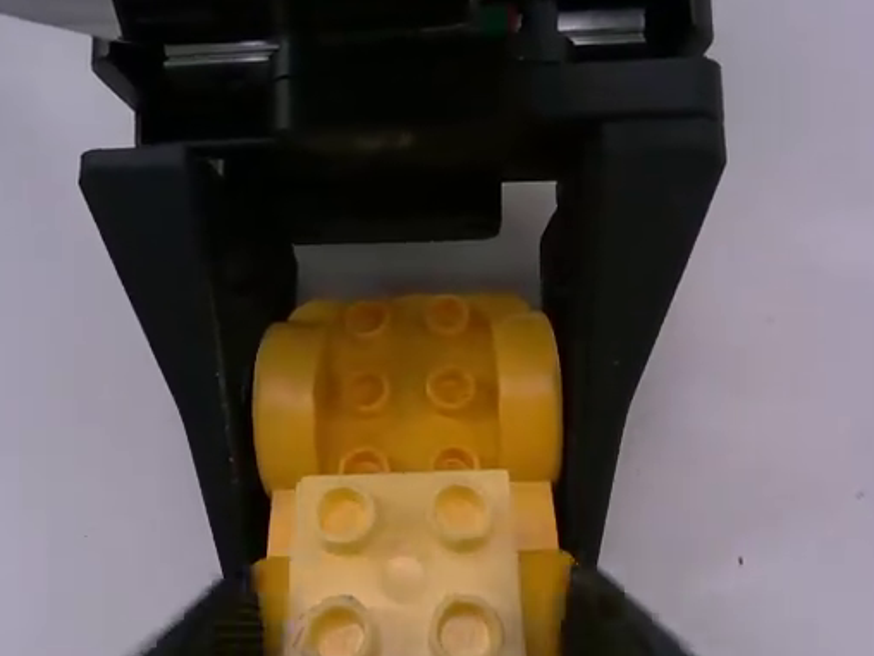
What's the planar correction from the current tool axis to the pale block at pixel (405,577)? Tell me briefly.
Move the gripper 0.001 m to the left and 0.007 m up.
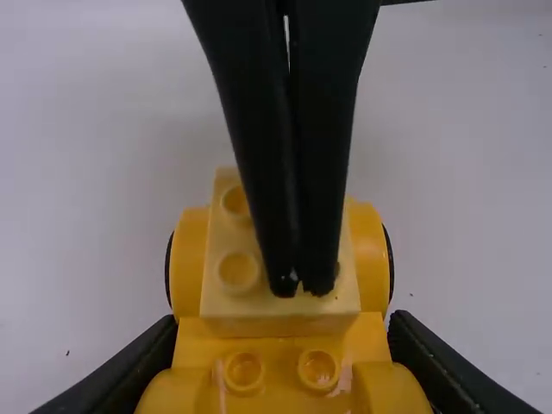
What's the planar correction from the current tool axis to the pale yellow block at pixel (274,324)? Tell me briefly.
Move the gripper 0.002 m to the left and 0.020 m up.
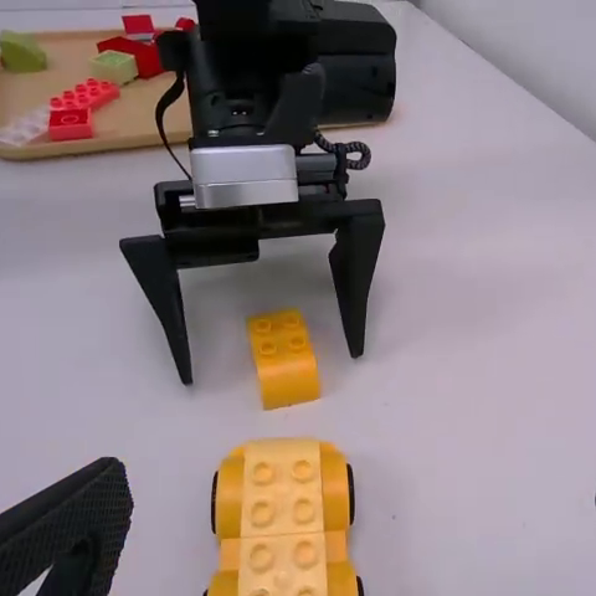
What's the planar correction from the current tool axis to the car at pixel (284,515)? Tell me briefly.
Move the gripper 0.030 m to the left and 0.084 m down.
